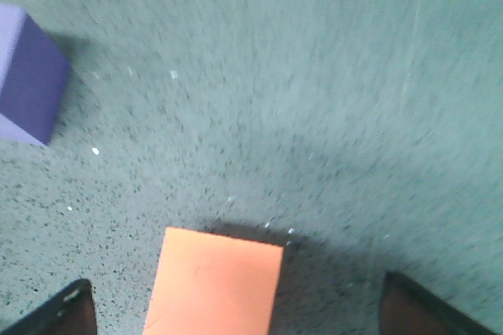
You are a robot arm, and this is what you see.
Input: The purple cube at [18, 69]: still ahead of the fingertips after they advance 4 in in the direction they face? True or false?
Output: True
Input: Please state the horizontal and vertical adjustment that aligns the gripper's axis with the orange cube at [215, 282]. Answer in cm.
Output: The sideways and vertical offset from the gripper's axis to the orange cube at [215, 282] is 1.3 cm left and 3.9 cm down.
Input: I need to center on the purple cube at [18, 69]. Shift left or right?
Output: The purple cube at [18, 69]? left.
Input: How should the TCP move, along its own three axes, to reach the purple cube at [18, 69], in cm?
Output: It's 12.5 cm left, 5.3 cm up and 14.4 cm forward.
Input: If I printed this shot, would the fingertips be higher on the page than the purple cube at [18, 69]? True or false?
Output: False.
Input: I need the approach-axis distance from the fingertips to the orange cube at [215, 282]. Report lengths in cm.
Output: Looks like 7.4 cm.
